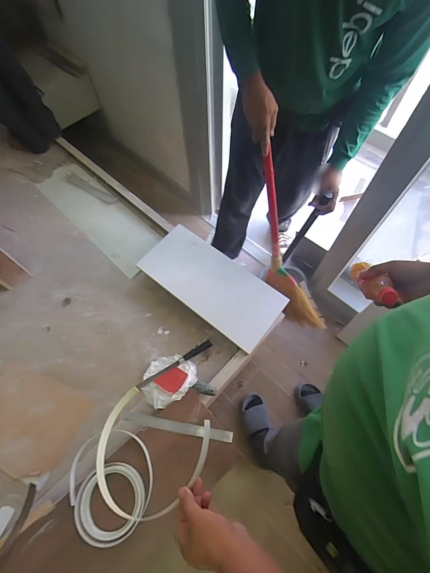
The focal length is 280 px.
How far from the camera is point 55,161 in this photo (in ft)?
4.768

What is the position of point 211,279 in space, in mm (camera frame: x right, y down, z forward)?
(-11, -28, 1052)

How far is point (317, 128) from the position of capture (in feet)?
3.032

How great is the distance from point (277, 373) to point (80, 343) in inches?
33.56

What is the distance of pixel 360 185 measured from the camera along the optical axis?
1.860 m

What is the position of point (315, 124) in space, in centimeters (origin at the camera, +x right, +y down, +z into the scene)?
(32.2, -52.3, 90.9)

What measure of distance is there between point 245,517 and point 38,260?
1.302 meters

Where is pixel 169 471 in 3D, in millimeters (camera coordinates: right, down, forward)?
(-126, 516, 786)

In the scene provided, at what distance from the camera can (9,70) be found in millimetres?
1242

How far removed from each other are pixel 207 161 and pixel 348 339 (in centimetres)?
113.7

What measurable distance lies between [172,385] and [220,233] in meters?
0.709

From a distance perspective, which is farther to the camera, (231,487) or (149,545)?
(231,487)

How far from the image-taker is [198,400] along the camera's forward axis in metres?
0.876

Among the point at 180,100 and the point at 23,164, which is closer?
the point at 180,100

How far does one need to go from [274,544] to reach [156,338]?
848 mm

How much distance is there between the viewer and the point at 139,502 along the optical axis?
728 mm

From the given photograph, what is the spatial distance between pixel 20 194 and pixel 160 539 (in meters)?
1.490

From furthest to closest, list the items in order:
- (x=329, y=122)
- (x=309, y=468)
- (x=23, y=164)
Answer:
(x=23, y=164)
(x=329, y=122)
(x=309, y=468)

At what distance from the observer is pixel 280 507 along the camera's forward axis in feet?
3.545

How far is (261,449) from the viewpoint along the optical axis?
1058 mm

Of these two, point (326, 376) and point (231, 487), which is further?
point (326, 376)

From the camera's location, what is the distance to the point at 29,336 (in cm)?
102.3

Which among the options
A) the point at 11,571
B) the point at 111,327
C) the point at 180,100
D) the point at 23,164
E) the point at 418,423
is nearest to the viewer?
the point at 418,423
